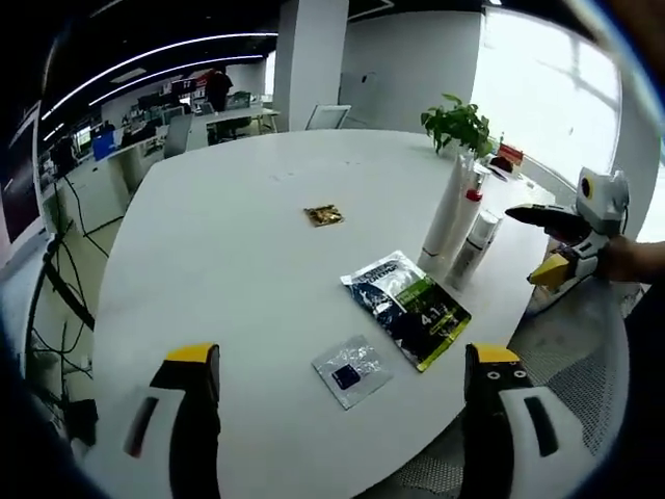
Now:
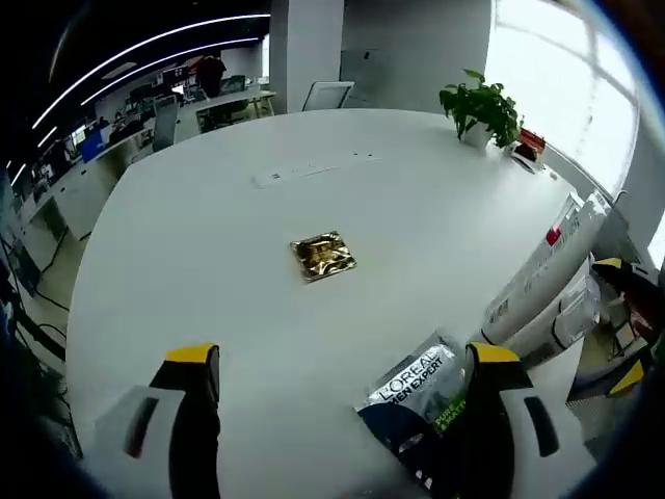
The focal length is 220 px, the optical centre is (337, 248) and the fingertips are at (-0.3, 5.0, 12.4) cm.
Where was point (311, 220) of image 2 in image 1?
[314, 198]
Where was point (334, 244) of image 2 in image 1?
[331, 210]
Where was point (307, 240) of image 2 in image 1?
[313, 208]
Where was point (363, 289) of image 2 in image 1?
[350, 232]
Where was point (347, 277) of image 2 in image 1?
[341, 226]
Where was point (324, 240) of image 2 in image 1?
[325, 208]
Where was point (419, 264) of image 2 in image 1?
[388, 223]
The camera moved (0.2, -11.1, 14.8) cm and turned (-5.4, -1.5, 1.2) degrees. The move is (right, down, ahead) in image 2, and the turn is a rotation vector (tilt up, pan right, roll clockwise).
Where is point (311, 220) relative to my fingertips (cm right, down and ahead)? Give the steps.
Match in image 1: (314, 198)
Lens distortion: small
Corrected for the turn = (314, 198) rotated by (5.4, 1.5, -1.2) degrees = (318, 176)
Shift in y = 176 - 220 = -44 px
Pixels from centre = 176 - 248 = -72 px
Depth = (focal length · move down - pixels from centre · move ahead) / shift = (220 · (-11.1) - (-72) · 14.8) / (-44) = (-2442 - (-1065.6)) / (-44) = -1376.4 / (-44) = 31.3 cm
Right of the camera = (x - centre x) · depth / focal length = (311 - 337) · 31.3 / 220 = -3.7 cm
Down from the camera = (y - centre y) · depth / focal length = (220 - 248) · 31.3 / 220 = -4.0 cm
Offset = (right, down, depth) - fingertips = (-3.7, -4.0, 31.3) - (-0.3, 5.0, 12.4) = (-3.4, -9.0, 18.9) cm
Would closing now pinch that exact spot? no
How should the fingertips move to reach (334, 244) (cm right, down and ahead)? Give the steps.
Match in image 1: (331, 210)
Lens distortion: small
Corrected for the turn = (331, 210) rotated by (5.4, 1.5, -1.2) degrees = (336, 188)
Shift in y = 188 - 244 = -56 px
Pixels from centre = 188 - 248 = -60 px
Depth = (focal length · move down - pixels from centre · move ahead) / shift = (220 · (-11.1) - (-60) · 14.8) / (-56) = (-2442 - (-888)) / (-56) = -1554 / (-56) = 27.8 cm
Right of the camera = (x - centre x) · depth / focal length = (334 - 337) · 27.8 / 220 = -0.4 cm
Down from the camera = (y - centre y) · depth / focal length = (244 - 248) · 27.8 / 220 = -0.5 cm
Offset = (right, down, depth) - fingertips = (-0.4, -0.5, 27.8) - (-0.3, 5.0, 12.4) = (-0.1, -5.5, 15.4) cm
Would closing now pinch that exact spot? no
